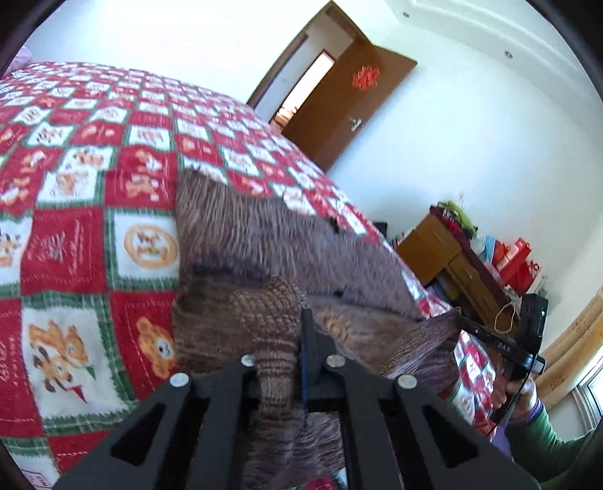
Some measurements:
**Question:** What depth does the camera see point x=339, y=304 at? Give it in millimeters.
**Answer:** 276 millimetres.

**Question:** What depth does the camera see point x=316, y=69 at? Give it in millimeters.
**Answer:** 3278 millimetres.

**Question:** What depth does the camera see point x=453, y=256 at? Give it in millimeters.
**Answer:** 1171 millimetres.

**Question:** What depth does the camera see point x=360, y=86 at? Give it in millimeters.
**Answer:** 1957 millimetres.

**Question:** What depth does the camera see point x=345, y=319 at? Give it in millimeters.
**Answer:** 264 millimetres.

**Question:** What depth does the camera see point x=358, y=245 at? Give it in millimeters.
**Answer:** 411 millimetres.

